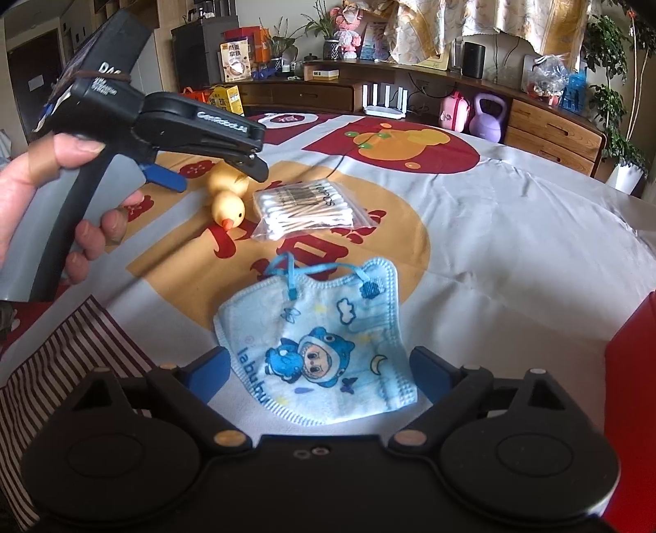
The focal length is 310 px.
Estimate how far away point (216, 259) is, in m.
0.225
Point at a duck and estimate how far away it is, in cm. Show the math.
Pixel: (228, 197)
Edges: (217, 223), (238, 195)
Span in pixels = √((238 − 217)² + (223 − 195)²) = 35 px
True span ≈ 2.8 cm
Depth = focal length × true span / span in pixels = 310 × 2.8 / 35 = 24.8 cm
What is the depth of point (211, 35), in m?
1.615
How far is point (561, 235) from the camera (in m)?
0.243
